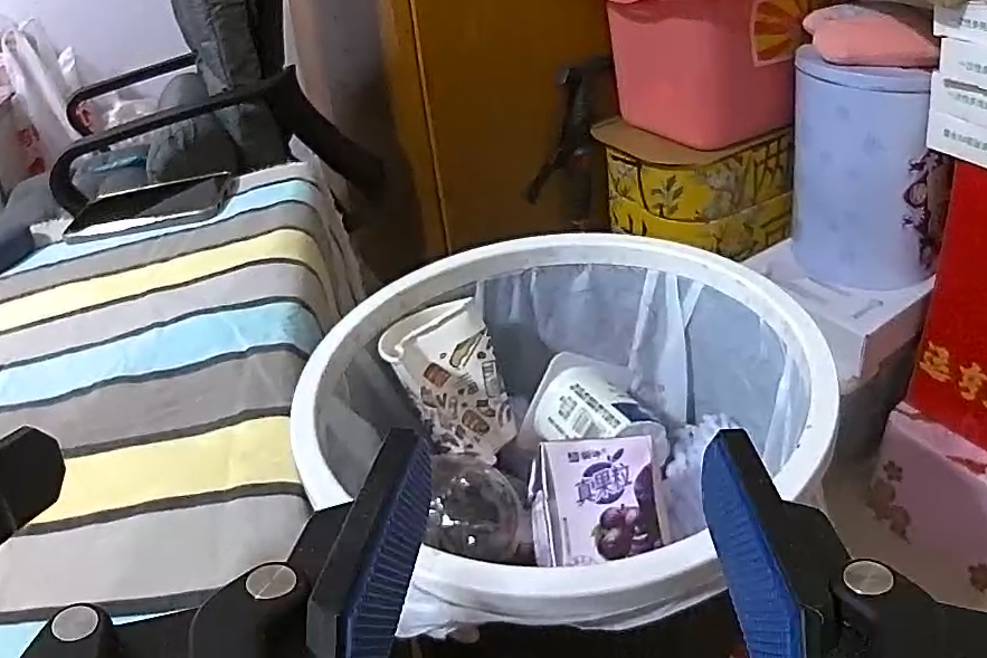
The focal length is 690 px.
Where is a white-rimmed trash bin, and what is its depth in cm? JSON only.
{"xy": [342, 365], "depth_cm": 32.0}
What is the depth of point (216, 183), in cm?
54.0
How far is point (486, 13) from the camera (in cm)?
77.1
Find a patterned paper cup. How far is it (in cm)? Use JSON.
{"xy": [454, 371], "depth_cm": 36.2}
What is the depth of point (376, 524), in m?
0.09
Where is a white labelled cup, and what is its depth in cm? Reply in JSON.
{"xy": [577, 404], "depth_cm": 35.4}
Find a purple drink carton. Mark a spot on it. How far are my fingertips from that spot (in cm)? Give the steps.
Where the fingertips would meet: at (564, 467), depth ≈ 12.9 cm
Purple drink carton: at (605, 499), depth ≈ 27.2 cm
Forward = object depth - fingertip depth = 27.2 - 12.9 = 14.3 cm
Right of the fingertips ≈ 1.8 cm
Down from the fingertips ≈ 5.4 cm
Distance = sqrt(forward^2 + right^2 + down^2) = sqrt(14.3^2 + 1.8^2 + 5.4^2) = 15.4 cm
